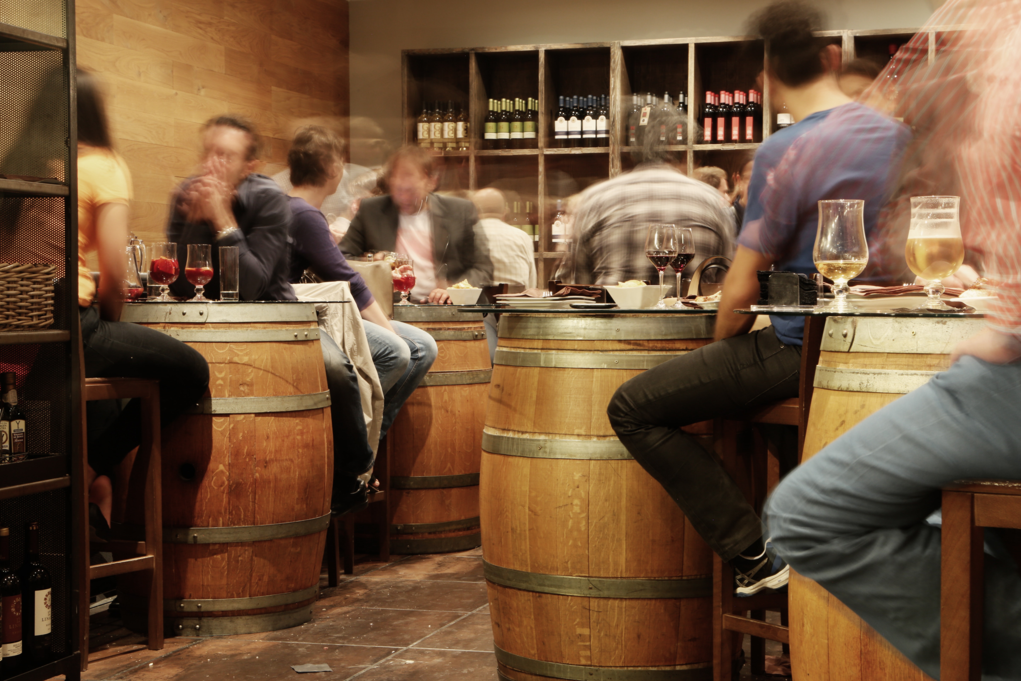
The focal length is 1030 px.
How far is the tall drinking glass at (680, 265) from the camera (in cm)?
251.0
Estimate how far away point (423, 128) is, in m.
6.965
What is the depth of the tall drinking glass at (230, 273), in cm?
299.6
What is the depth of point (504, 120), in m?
6.859
